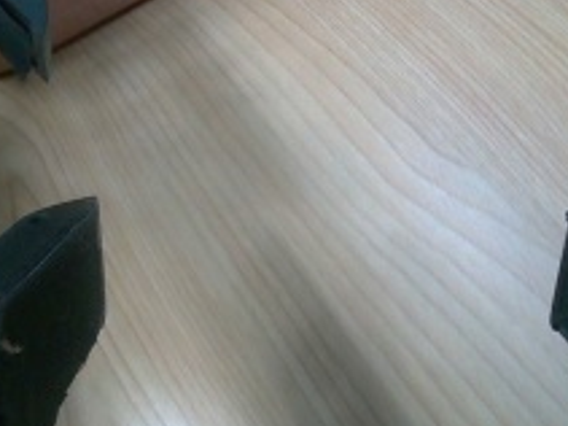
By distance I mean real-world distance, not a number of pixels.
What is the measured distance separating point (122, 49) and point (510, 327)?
0.606 feet

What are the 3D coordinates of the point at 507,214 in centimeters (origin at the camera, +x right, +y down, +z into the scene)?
(6.5, 0.0, 17.1)

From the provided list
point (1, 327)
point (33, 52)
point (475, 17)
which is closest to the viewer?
point (1, 327)

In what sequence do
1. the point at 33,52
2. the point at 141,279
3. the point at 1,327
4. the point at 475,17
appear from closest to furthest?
the point at 1,327 → the point at 33,52 → the point at 141,279 → the point at 475,17

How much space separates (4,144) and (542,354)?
20.4 cm

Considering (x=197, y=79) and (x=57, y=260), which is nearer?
(x=57, y=260)

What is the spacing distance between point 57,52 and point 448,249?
186 millimetres

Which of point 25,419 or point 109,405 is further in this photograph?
point 109,405

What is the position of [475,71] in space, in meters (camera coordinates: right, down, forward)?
(0.065, -0.049, 0.201)

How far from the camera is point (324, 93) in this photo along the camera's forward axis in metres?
0.210

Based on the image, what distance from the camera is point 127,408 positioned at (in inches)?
6.45

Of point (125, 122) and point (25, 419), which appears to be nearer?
point (25, 419)

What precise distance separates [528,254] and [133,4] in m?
0.193

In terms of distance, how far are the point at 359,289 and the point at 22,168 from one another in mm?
137

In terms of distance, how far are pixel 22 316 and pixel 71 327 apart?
0.043 ft

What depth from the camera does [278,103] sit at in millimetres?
212

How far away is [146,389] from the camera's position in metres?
0.165

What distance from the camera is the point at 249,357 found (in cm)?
16.5

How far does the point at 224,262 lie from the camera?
0.182 meters

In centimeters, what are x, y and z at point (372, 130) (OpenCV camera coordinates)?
(3.0, -2.8, 19.7)

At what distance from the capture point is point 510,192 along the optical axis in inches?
6.88

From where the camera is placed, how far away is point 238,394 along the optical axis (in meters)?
0.160

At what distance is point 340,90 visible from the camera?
209mm
